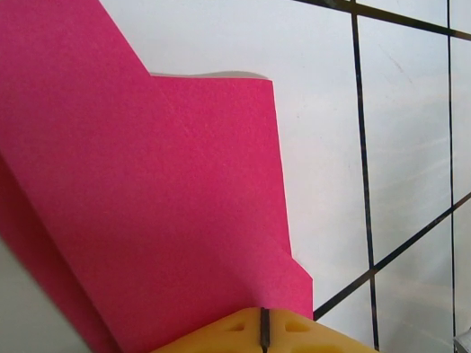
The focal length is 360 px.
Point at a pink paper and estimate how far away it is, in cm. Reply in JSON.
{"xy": [148, 180], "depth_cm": 6.9}
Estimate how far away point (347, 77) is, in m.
0.124
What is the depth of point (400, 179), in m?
0.159
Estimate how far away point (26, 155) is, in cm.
5.6
